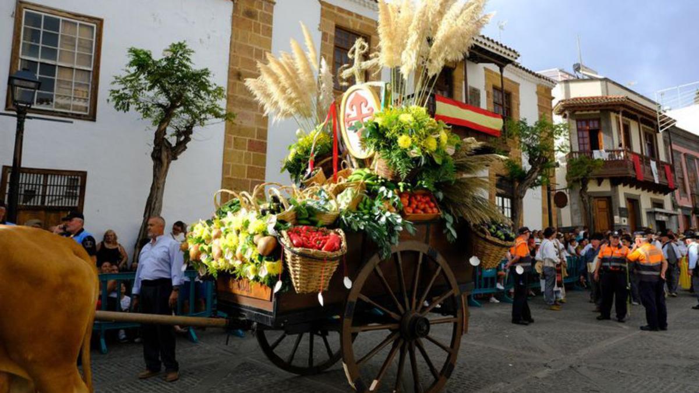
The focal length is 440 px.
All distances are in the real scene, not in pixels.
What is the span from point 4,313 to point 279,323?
154cm

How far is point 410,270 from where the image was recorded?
3.88 metres

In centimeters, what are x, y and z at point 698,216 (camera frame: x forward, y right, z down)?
(2780, 2182, 124)

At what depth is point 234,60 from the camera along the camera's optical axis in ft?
33.9

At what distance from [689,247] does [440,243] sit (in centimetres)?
1032

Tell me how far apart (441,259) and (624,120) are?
77.6 ft

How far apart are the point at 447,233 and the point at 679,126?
117 ft

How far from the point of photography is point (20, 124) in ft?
22.0

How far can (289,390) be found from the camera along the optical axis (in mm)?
4160

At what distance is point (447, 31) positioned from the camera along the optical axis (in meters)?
4.14

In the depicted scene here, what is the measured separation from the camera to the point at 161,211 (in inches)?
360

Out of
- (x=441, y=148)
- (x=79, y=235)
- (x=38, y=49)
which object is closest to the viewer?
(x=441, y=148)

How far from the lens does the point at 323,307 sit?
11.0 feet

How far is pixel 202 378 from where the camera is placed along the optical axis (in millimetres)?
4594

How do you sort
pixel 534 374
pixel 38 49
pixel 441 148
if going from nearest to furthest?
pixel 441 148, pixel 534 374, pixel 38 49

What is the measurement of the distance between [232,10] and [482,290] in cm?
869

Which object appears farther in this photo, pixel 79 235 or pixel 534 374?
pixel 79 235

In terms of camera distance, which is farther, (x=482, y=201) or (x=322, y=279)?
(x=482, y=201)

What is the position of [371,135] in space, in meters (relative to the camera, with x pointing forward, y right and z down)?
(3.73, 0.18, -0.51)

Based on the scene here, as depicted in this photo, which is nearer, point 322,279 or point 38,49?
point 322,279

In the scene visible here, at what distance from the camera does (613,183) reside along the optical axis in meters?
21.5

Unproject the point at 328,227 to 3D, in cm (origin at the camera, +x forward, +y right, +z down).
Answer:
(335, -16, 23)

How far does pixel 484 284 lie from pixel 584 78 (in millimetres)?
17951
